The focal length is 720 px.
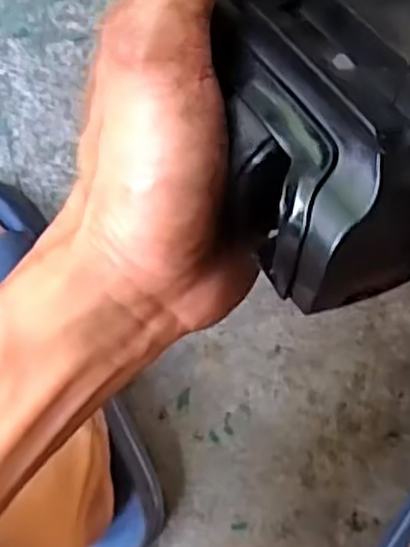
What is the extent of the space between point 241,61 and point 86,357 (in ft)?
0.317

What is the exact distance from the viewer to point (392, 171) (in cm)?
17.8

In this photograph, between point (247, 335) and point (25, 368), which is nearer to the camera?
point (25, 368)

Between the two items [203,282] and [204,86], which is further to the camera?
[203,282]

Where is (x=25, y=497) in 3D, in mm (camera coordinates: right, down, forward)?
(-85, 106, 358)

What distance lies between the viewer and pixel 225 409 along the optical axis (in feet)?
1.703

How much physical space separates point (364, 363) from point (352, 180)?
34.8 cm

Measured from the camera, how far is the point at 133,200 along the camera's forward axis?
196 mm

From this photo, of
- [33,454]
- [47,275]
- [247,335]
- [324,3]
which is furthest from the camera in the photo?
[247,335]

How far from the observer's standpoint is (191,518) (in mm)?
525

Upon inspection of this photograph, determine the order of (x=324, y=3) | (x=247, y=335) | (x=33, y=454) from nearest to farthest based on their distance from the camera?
(x=324, y=3) → (x=33, y=454) → (x=247, y=335)

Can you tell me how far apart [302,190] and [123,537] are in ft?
1.230

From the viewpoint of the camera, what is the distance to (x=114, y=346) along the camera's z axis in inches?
8.62

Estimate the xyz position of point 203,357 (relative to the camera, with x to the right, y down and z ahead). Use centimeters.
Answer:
(0.0, 5.9, 51.7)

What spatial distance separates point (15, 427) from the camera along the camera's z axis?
218 mm

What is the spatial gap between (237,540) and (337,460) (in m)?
0.091

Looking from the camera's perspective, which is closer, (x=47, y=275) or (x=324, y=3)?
(x=324, y=3)

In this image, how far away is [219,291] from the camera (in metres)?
0.226

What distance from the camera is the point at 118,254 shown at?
20.3cm

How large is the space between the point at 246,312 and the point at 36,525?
0.221 metres

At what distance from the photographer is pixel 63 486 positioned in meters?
0.391

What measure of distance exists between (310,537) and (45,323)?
381 millimetres

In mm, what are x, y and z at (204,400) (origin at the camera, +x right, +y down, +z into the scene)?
(0, 90, 520)
